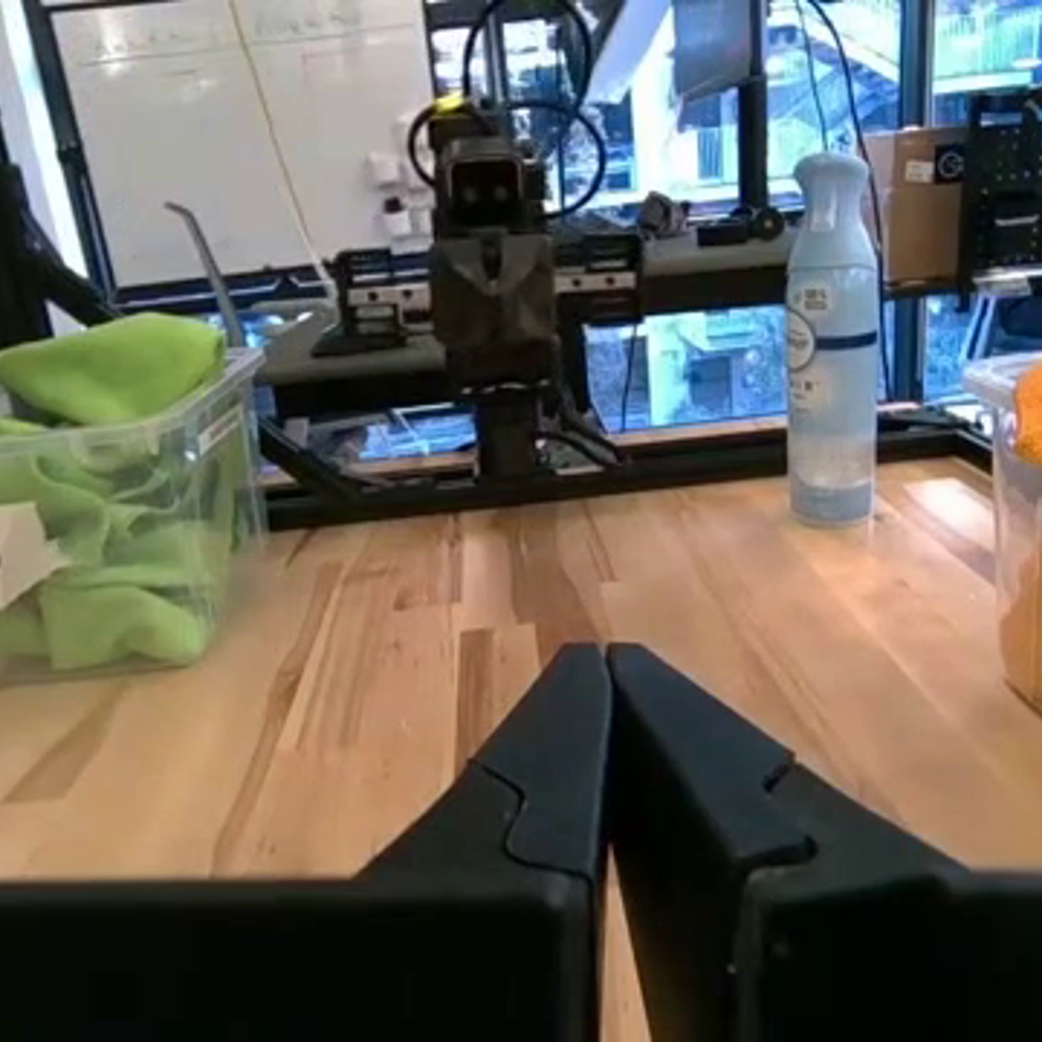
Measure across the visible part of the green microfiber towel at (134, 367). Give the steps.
True size ≈ 12.1 cm
Edges: (19, 397), (220, 345)
Size in the image = √((220 - 19)² + (397 - 345)²) = 208 px
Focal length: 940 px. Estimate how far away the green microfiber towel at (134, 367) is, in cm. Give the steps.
Distance = focal length × true size / size in the image = 940 × 12.1 / 208 = 54.7 cm
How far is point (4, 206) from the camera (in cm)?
67.2
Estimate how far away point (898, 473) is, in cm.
74.9
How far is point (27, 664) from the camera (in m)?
0.55
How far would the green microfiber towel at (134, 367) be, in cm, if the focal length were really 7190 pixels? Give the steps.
Distance = focal length × true size / size in the image = 7190 × 12.1 / 208 = 418.3 cm
